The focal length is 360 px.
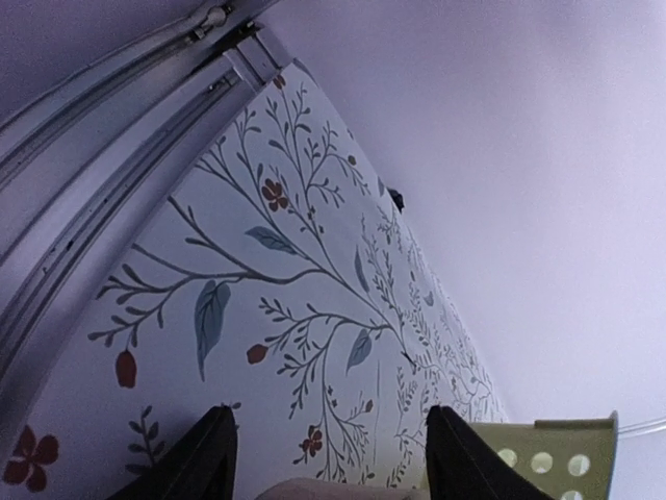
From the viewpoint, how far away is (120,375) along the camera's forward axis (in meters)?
0.078

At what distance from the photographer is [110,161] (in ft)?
0.348

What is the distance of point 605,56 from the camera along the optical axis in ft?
0.578

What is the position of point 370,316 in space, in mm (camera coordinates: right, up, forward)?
(24, -41, 201)

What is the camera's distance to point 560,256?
0.318 meters

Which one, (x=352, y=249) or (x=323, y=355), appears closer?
(x=323, y=355)

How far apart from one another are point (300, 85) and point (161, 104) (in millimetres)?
94

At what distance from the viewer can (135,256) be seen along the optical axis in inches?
3.61

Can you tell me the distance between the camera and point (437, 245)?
342mm

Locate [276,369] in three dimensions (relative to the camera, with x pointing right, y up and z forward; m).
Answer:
(-0.020, -0.047, 0.128)

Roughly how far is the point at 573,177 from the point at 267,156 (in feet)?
0.849

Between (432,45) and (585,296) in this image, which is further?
(585,296)

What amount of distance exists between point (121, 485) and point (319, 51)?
0.262 m

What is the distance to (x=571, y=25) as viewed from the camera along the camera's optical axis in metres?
0.170

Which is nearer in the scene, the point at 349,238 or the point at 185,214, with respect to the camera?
the point at 185,214

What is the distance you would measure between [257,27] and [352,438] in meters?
0.255

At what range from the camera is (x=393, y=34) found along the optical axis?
21.0 centimetres
